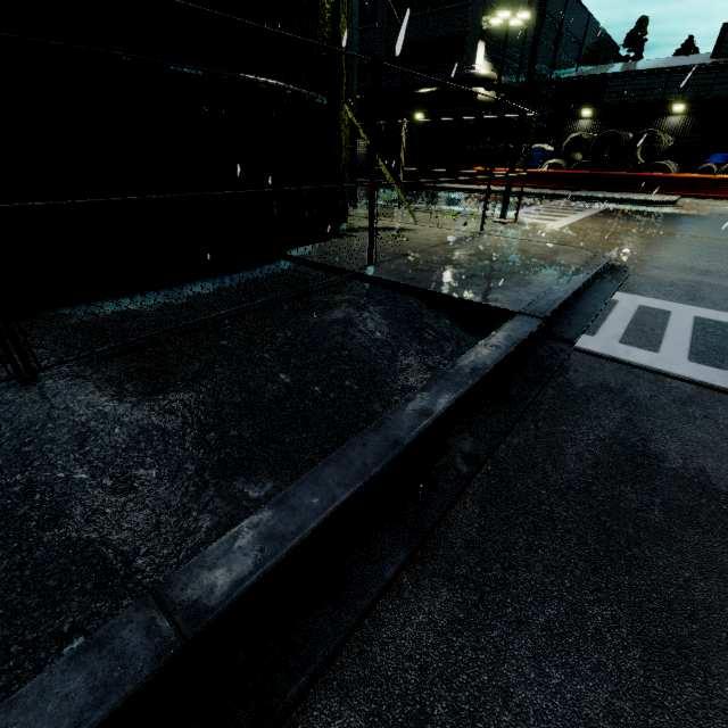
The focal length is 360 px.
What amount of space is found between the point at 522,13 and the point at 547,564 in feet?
106

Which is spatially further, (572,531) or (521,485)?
(521,485)

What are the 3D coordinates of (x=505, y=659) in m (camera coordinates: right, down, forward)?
(0.65, 1.36, 1.67)

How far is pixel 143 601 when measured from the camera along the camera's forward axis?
1597 millimetres

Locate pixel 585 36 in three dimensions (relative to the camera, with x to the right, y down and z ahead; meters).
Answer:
(23.44, -34.65, 38.56)

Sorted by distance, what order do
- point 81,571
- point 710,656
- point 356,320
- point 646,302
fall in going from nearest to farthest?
point 710,656 → point 81,571 → point 356,320 → point 646,302

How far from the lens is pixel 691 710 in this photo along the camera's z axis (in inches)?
60.2

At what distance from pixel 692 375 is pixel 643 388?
75cm

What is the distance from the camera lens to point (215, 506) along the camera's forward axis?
2559 millimetres

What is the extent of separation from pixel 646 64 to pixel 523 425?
142ft

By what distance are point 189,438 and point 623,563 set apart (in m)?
3.09

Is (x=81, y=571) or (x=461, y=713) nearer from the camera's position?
(x=461, y=713)

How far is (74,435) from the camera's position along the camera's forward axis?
278 centimetres

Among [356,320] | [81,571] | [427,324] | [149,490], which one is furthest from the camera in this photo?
[427,324]

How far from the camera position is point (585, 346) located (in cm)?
451

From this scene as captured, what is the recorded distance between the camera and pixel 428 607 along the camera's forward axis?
6.10 ft

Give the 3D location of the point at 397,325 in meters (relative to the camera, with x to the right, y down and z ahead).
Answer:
(0.46, -0.52, 4.97)

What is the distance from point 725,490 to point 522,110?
12063mm

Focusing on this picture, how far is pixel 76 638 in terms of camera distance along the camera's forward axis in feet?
6.01

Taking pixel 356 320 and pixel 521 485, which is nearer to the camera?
pixel 521 485

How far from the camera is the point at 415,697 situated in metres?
1.55

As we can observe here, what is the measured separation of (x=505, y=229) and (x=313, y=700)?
39.8 ft

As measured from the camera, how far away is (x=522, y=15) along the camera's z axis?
2302 cm
